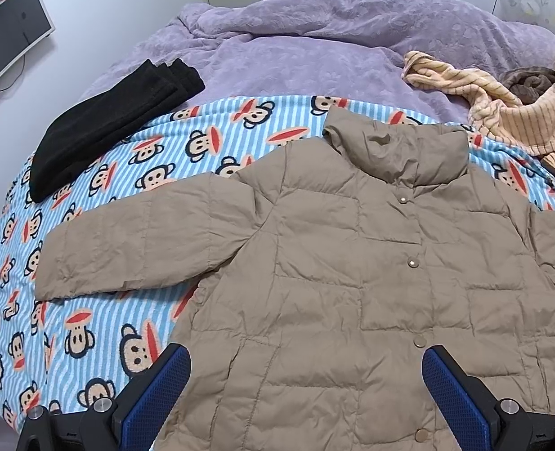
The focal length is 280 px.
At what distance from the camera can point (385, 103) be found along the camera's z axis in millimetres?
521

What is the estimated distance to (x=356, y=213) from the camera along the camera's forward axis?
358 mm

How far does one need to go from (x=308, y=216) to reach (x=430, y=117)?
1.275ft

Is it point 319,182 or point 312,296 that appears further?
point 319,182

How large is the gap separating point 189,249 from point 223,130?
0.257m

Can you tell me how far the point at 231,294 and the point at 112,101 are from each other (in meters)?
0.624

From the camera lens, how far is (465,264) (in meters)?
0.302

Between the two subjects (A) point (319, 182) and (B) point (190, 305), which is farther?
(A) point (319, 182)

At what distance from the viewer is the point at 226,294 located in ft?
1.018

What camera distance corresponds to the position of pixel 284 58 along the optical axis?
64.7 cm

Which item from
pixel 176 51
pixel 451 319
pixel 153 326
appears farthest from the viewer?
pixel 176 51

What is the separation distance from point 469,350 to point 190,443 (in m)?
0.330

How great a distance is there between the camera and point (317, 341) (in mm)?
262

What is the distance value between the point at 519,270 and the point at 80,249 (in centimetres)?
67.5

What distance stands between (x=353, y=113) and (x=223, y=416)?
452 mm

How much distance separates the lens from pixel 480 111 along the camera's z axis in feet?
1.416

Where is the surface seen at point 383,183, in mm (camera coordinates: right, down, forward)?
(153, -65, 382)

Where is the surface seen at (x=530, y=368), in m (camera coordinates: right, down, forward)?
(0.319, 0.167, 0.203)

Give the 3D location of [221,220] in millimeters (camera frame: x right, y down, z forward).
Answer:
(-73, -8, 356)

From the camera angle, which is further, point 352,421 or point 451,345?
point 451,345

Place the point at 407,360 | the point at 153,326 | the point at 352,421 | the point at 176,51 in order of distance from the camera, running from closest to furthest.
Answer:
the point at 352,421
the point at 407,360
the point at 153,326
the point at 176,51

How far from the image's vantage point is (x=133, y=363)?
11.71 inches

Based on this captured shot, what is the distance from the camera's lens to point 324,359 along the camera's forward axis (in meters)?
0.246
